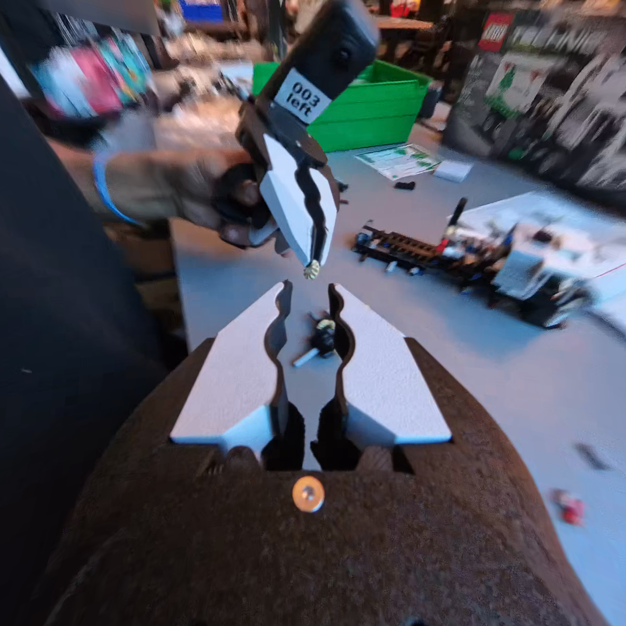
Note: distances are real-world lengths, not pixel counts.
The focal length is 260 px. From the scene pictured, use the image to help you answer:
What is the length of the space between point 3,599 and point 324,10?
1.119 feet

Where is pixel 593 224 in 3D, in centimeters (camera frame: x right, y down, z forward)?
(37.3, -11.7, 34.9)

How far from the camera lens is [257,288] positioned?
0.280 meters

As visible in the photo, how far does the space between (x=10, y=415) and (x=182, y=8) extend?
9.760ft

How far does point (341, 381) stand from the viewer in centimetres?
7.8

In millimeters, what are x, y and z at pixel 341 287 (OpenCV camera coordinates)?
(14, -12, 126)

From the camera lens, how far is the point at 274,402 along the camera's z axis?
71 millimetres

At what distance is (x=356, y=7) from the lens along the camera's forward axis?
0.167 meters

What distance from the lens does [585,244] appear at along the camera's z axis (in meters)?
0.217

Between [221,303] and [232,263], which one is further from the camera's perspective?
[232,263]

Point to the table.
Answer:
(440, 355)

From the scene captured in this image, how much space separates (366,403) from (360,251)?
26.7 cm

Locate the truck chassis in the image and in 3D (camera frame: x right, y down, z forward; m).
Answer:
(457,257), at (0.143, -0.055, 0.260)

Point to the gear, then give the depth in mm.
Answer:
(311, 271), 161 mm

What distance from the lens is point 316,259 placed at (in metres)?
0.165

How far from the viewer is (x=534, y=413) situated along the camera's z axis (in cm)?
19.7

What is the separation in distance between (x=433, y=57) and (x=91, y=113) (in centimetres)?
513.0

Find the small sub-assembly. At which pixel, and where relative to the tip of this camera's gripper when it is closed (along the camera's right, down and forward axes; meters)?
[321, 335], offset (0.009, 0.035, 0.077)

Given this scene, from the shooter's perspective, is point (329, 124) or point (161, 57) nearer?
point (329, 124)

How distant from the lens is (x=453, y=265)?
0.277m

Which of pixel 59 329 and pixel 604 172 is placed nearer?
pixel 59 329
